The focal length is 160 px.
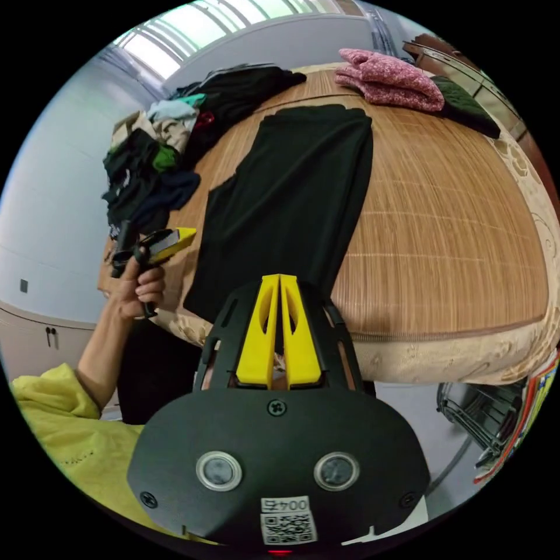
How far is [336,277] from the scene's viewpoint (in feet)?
0.637

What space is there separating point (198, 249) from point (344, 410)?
33.2 cm

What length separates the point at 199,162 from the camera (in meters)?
0.401

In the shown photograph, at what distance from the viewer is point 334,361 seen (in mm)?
64

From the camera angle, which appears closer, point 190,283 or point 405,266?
point 405,266

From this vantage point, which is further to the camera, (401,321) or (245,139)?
(245,139)

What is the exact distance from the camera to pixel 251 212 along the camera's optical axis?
0.814ft

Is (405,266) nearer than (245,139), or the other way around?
(405,266)

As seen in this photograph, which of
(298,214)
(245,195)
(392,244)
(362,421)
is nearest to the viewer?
(362,421)

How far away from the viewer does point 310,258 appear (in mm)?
199

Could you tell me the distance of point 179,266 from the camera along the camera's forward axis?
30.8cm

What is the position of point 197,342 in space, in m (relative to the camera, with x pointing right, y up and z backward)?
(-0.162, -0.111, -0.279)

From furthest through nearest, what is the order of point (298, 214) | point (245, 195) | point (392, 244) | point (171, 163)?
point (171, 163) → point (245, 195) → point (298, 214) → point (392, 244)

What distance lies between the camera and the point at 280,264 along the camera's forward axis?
21.3 cm

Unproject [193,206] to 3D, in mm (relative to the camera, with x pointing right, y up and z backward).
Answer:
(-217, 193, -343)

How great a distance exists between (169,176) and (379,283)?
594mm

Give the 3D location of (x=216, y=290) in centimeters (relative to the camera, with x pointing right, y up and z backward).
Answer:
(-10.3, -0.8, -24.5)

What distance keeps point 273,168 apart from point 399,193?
21.7cm

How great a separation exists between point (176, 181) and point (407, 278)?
58.0 centimetres

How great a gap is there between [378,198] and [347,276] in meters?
0.128

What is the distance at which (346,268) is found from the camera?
19.2cm

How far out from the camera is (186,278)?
290mm

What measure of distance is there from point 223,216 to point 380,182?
0.901 ft
